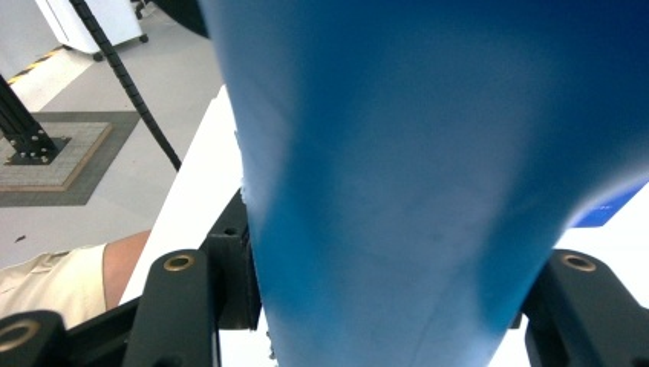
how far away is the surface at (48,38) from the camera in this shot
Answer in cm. Close to 146.2 centimeters.
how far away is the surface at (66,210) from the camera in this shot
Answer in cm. Close to 88.4 centimeters.
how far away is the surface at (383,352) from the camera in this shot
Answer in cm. Close to 7.0 centimeters.
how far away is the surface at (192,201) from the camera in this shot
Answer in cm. Close to 30.8 centimeters.
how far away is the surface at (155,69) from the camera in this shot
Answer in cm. Close to 136.7 centimeters.
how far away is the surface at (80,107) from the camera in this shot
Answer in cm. Close to 119.1 centimeters.
